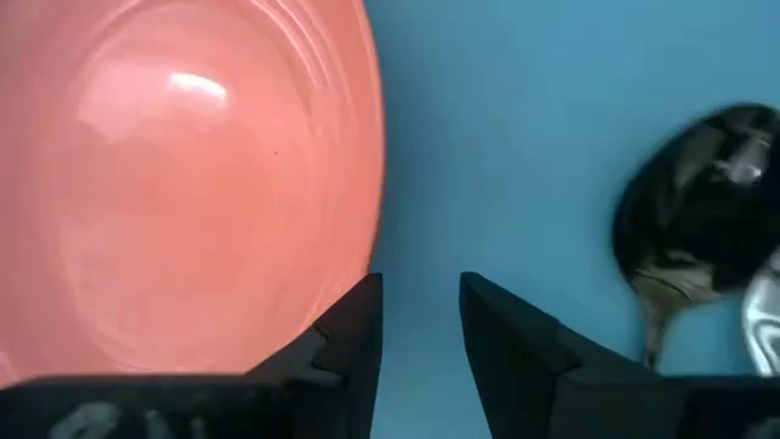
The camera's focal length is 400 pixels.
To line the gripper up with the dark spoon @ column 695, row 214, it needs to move 71 millimetres to the right.
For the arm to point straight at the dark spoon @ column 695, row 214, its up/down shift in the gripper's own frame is 21 millimetres up.
